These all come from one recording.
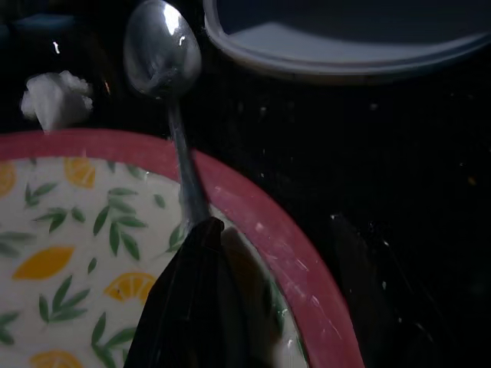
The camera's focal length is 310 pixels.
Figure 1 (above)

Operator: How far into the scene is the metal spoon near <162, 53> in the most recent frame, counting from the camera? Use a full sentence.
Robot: Judging by eye, the metal spoon near <162, 53> in the most recent frame is 6.8 in from the camera.
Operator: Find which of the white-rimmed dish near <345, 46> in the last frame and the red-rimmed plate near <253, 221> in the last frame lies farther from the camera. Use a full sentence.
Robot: Of the white-rimmed dish near <345, 46> in the last frame and the red-rimmed plate near <253, 221> in the last frame, the one farther from the camera is the white-rimmed dish.
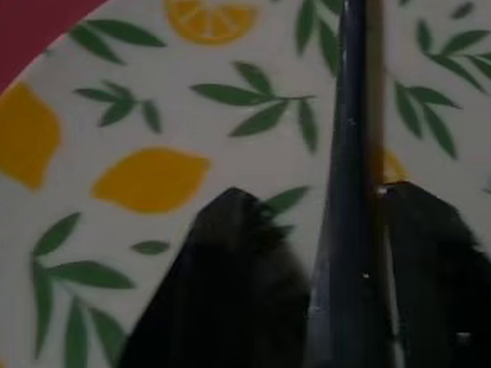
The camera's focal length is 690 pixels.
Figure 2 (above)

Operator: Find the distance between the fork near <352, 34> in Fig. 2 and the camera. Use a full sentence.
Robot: The image puts the fork near <352, 34> in Fig. 2 at a depth of 4.9 in.
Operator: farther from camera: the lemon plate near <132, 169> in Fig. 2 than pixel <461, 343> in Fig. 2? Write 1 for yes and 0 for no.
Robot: 1
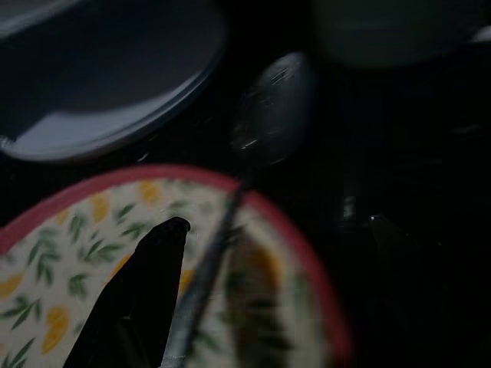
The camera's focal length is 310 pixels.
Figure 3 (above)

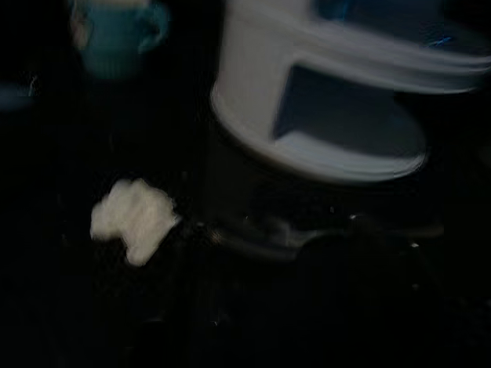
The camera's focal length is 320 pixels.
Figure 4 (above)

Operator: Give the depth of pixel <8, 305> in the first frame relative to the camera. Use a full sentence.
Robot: The camera is separated from pixel <8, 305> in the first frame by 4.3 in.
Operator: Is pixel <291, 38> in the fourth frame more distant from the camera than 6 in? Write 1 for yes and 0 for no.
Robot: 1
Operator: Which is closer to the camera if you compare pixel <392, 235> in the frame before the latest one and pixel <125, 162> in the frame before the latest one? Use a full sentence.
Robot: Between pixel <392, 235> in the frame before the latest one and pixel <125, 162> in the frame before the latest one, the one that comes first in depth is pixel <392, 235> in the frame before the latest one.
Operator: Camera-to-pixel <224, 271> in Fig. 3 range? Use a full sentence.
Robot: Along the camera's viewing axis, pixel <224, 271> in Fig. 3 is 5.8 in out.
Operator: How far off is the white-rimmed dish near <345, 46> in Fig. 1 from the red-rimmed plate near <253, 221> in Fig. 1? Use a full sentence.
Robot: The red-rimmed plate near <253, 221> in Fig. 1 and the white-rimmed dish near <345, 46> in Fig. 1 sit about 5.2 in from each other.
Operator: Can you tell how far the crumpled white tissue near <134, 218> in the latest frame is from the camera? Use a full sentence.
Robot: The camera sees the crumpled white tissue near <134, 218> in the latest frame at a depth of 8.1 in.
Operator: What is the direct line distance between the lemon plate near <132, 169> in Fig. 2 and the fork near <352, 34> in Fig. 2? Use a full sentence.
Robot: The lemon plate near <132, 169> in Fig. 2 and the fork near <352, 34> in Fig. 2 are 1.8 in apart.
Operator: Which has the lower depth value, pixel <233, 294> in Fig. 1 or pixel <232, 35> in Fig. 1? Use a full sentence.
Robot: Comparing pixel <233, 294> in Fig. 1 and pixel <232, 35> in Fig. 1, the smaller distance from the camera belongs to pixel <233, 294> in Fig. 1.
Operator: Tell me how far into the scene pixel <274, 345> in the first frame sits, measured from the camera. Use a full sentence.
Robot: The camera is separated from pixel <274, 345> in the first frame by 3.5 in.
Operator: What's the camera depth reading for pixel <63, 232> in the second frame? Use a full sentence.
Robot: The distance between the lens and pixel <63, 232> in the second frame is 4.2 in.
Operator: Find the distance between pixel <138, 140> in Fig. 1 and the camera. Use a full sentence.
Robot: The camera's distance to pixel <138, 140> in Fig. 1 comes out to 5.5 in.
